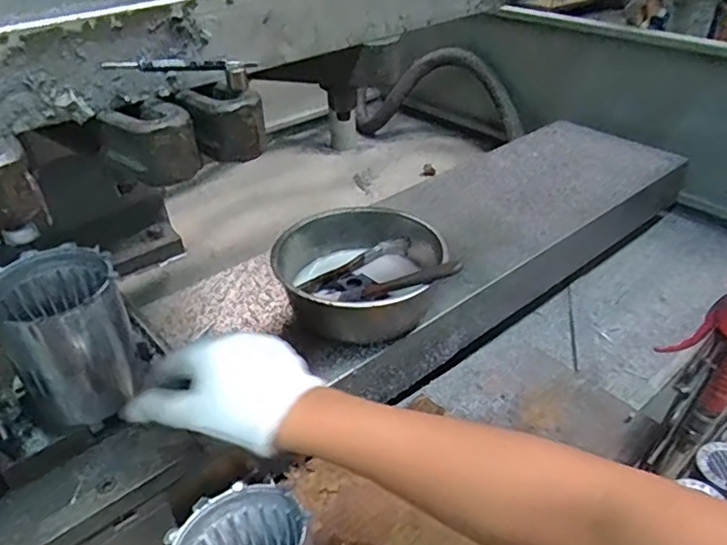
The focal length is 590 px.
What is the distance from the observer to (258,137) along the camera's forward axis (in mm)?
279

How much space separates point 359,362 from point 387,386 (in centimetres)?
6.0

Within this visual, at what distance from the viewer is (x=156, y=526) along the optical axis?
19.35 inches

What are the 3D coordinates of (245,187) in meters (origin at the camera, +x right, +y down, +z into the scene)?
(-0.239, -0.173, 1.187)

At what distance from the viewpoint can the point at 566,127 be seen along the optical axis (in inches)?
41.54

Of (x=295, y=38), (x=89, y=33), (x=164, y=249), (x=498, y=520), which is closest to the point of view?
(x=89, y=33)

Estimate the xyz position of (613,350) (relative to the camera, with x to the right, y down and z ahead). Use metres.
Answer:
(0.326, 0.102, 0.761)

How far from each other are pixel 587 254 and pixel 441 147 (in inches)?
20.17

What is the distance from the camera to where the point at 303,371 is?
0.464 meters

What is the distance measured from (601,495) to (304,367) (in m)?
0.231

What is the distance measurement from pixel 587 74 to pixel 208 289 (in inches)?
29.98

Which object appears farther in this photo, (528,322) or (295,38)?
(528,322)

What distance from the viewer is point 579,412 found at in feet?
1.970

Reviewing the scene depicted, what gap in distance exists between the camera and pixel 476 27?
1.179 metres

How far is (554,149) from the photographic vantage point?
999mm

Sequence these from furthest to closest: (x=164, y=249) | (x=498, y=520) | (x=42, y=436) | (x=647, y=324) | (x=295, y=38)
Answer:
(x=164, y=249) → (x=647, y=324) → (x=42, y=436) → (x=498, y=520) → (x=295, y=38)

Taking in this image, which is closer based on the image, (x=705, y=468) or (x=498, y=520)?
(x=498, y=520)

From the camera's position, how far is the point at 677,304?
0.824 m

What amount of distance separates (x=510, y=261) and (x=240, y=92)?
0.531 metres

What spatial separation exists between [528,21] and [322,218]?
0.645m

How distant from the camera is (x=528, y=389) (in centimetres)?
63.7

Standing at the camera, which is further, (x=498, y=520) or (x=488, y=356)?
(x=488, y=356)

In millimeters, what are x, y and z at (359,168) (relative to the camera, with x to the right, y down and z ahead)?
(-7, -221, 1242)
